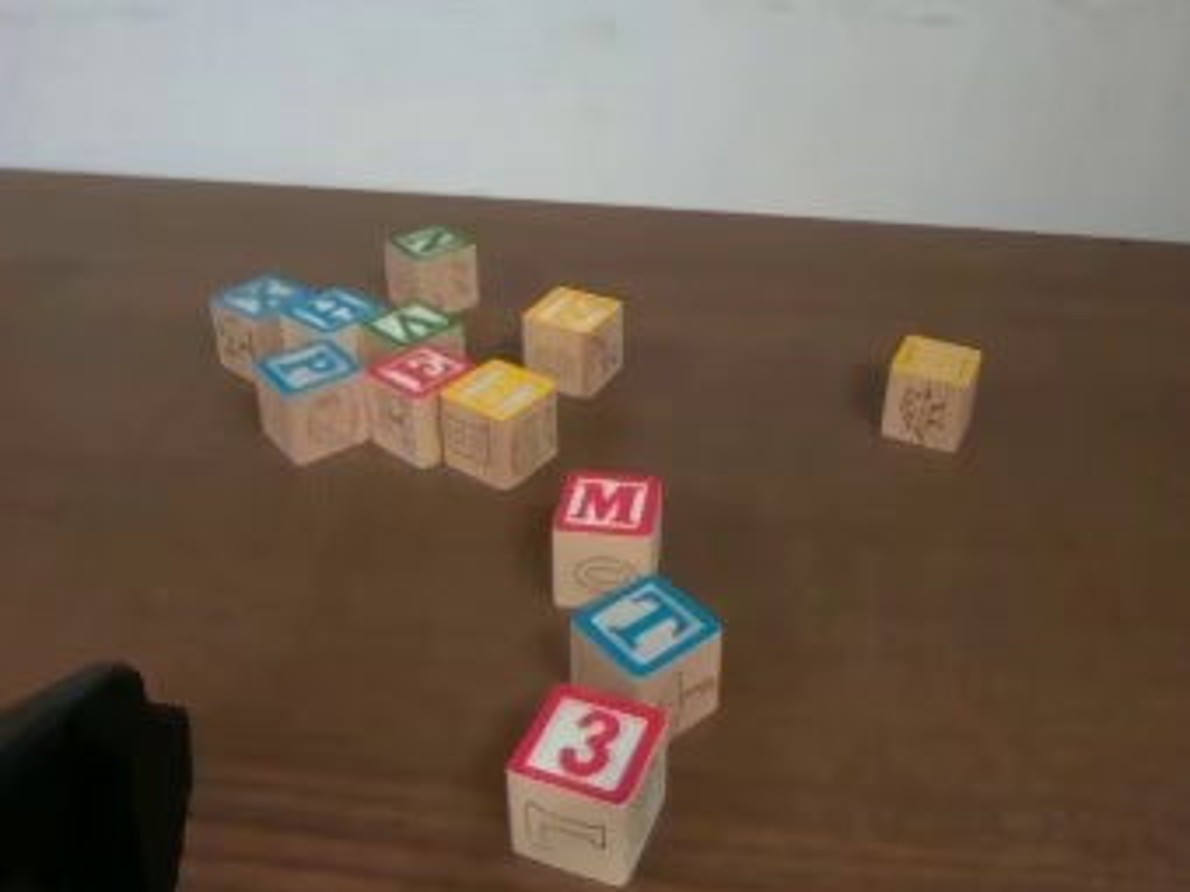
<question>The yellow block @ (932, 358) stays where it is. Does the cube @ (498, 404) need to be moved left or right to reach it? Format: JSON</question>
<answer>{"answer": "right"}</answer>
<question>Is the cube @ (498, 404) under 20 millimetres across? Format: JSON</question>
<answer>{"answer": false}</answer>
